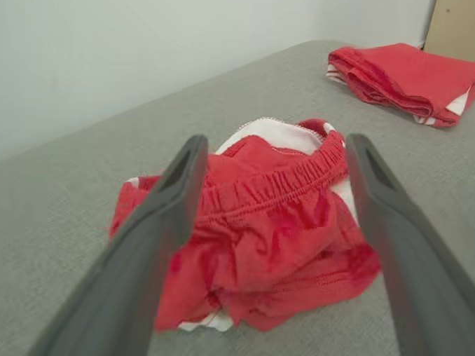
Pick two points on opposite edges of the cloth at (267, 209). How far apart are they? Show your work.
True size: about 14.0 cm
Edges: (267, 118), (267, 330)
Apparent size = 330 - 118 = 212 px
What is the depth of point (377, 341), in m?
0.213
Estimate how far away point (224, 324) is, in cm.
20.8
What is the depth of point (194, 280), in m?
0.184
